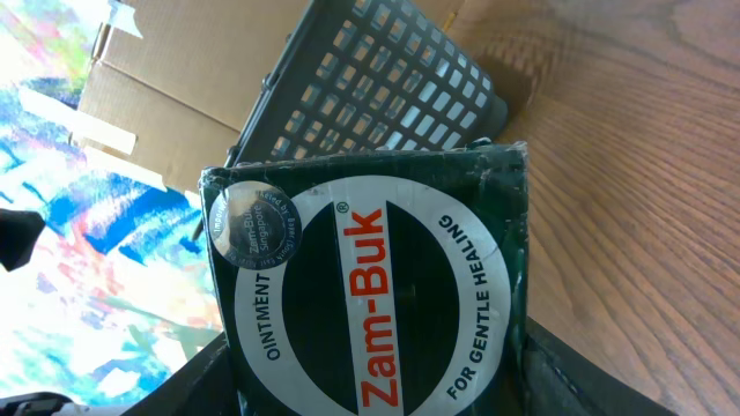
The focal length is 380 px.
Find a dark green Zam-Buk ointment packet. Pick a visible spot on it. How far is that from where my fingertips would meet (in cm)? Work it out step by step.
Where the fingertips would meet: at (365, 344), depth: about 9.5 cm
Dark green Zam-Buk ointment packet: at (368, 244), depth: about 6.8 cm
Ahead = object depth - fingertip depth = 6.8 - 9.5 = -2.7 cm
Right of the fingertips: about 0.1 cm
Down from the fingertips: about -2.8 cm
Distance = sqrt(ahead^2 + right^2 + down^2) = sqrt((-2.7)^2 + 0.1^2 + (-2.8)^2) = 3.9 cm
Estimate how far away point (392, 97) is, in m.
0.419
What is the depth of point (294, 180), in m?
0.066
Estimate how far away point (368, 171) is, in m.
0.066
